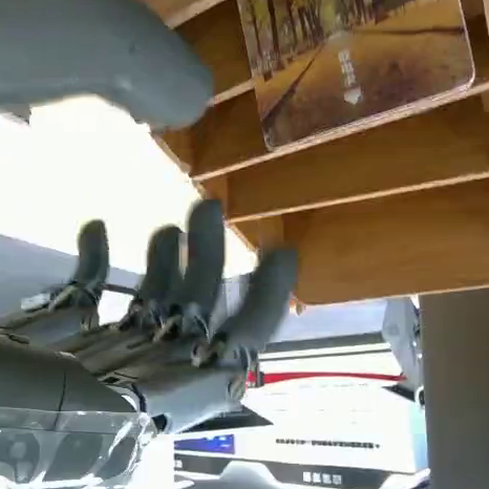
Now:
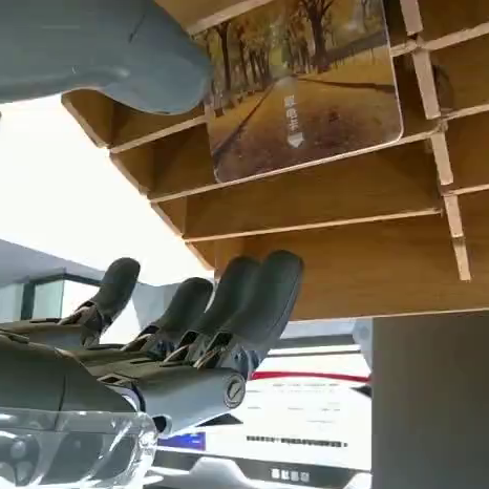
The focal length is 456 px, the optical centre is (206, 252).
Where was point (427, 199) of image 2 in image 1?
[488, 161]
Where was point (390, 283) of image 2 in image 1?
[446, 256]
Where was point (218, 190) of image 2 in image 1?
[263, 164]
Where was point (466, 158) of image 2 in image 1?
out of view
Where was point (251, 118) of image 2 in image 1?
[302, 77]
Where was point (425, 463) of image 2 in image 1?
[487, 448]
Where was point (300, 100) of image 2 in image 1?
[356, 53]
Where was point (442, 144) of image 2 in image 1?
out of view
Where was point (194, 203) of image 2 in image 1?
[236, 181]
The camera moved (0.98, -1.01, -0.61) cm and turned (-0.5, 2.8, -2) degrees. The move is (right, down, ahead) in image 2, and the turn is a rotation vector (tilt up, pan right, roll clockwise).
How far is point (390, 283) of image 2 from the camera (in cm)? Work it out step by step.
Match in image 1: (446, 256)
Lens distortion: small
With the camera's turn undone = (446, 256) rotated by (0.5, -2.8, 2) degrees = (418, 260)
Parallax in x = 418 - 390 = 28 px
Pixels from centre = 418 - 206 = 212 px
Depth = (focal length × move right - pixels from centre × move ahead) / parallax = (456 × 0.98 - 212 × (-0.61)) / 28 = (446.88 - (-129.32)) / 28 = 576.2 / 28 = 20.6 cm
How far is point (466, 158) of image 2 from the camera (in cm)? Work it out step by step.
Match in image 1: out of view, so can't triangulate
Estimated depth ≈ 14.7 cm
